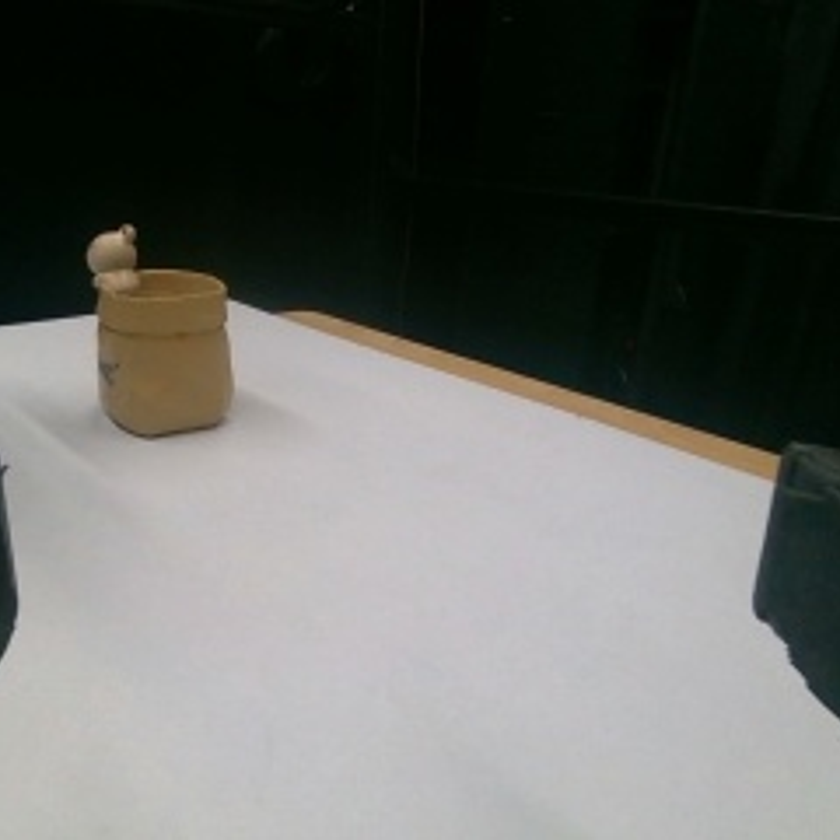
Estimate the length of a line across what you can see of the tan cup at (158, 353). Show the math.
Actual size: about 6.9 cm
Endpoints: (99, 353), (229, 353)
Size in the image = 229 - 99 = 130 px
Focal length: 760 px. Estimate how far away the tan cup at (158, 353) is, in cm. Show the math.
Depth = focal length * actual size / size in the image = 760 * 6.9 / 130 = 40.3 cm
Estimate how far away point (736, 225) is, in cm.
106.9
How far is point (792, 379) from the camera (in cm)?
174.6
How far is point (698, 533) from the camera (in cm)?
33.3
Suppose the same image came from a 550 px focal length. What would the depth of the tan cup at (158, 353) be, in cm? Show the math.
Depth = focal length * actual size / size in the image = 550 * 6.9 / 130 = 29.2 cm
